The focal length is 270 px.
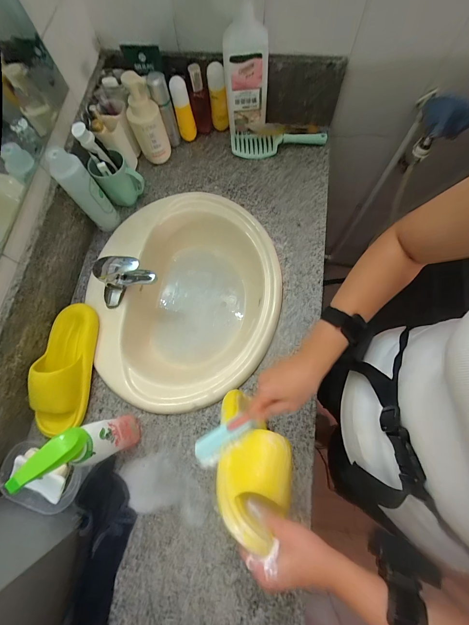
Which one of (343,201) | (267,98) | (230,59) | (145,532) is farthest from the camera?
(343,201)

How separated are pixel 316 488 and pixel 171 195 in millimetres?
1378

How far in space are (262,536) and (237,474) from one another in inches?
2.84

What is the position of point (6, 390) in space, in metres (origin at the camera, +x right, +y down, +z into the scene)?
(-0.423, 0.146, 0.504)

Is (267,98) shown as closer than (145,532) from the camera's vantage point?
No

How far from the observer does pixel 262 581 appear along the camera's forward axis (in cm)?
29.9

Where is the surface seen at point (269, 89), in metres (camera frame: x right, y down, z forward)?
(0.086, -0.542, 0.672)

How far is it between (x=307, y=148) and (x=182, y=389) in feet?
2.30

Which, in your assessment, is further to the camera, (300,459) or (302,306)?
(302,306)

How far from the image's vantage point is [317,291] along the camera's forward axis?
2.066ft

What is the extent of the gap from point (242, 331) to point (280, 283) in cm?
14.4

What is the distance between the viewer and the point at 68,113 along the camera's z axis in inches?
24.43

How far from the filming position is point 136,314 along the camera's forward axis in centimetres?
72.8

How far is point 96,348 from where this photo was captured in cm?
60.2

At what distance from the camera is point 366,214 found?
112.6 cm

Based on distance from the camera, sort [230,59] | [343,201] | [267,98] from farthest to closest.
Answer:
[343,201] > [267,98] > [230,59]

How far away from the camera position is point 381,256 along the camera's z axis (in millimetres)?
389

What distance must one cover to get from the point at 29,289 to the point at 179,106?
55.7 cm

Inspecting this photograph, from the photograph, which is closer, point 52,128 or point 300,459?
point 300,459

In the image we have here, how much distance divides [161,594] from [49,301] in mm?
598

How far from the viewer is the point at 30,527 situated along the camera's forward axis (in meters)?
0.46

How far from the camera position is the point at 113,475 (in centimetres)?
53.2

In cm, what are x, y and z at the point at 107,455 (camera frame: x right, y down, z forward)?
(-20.8, 23.4, 44.2)
